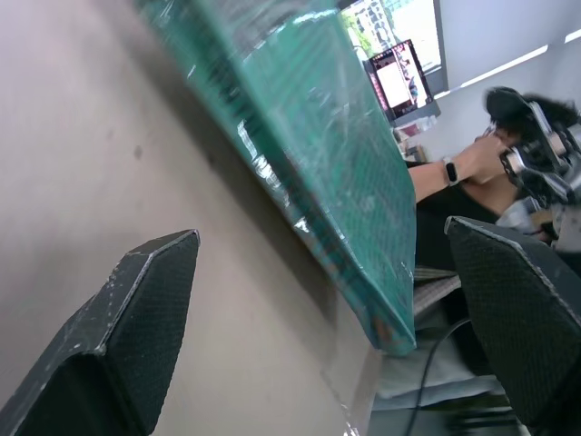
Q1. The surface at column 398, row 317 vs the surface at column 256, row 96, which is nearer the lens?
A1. the surface at column 256, row 96

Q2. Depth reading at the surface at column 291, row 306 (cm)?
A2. about 18.0 centimetres

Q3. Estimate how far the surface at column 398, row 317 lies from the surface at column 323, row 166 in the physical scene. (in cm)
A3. about 9.0 centimetres

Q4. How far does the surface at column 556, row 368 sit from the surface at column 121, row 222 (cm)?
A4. about 10.9 centimetres

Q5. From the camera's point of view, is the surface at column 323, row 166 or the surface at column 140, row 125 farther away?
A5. the surface at column 323, row 166

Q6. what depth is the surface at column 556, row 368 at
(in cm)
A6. about 6.0 centimetres

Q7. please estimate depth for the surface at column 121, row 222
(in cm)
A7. about 10.6 centimetres

